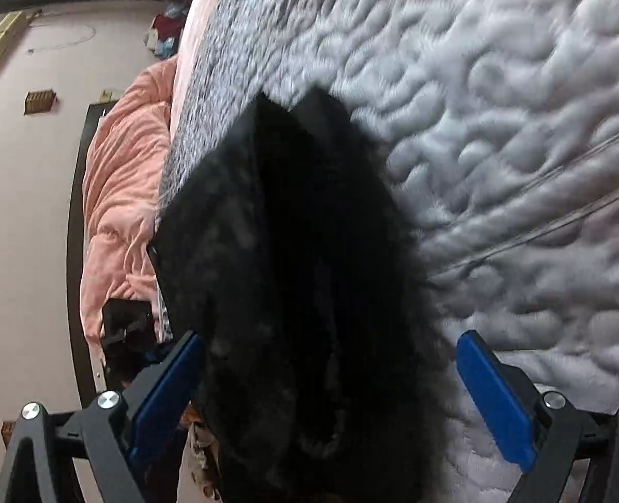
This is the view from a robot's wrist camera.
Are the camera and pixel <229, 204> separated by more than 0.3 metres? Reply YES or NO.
NO.

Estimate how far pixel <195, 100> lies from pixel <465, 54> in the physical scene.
0.544 metres.

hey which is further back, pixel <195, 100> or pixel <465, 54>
Pixel <195, 100>.

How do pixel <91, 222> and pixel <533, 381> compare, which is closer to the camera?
Pixel <533, 381>.

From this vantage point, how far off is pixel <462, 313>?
0.102 metres.

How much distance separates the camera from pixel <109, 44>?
1.893 metres.

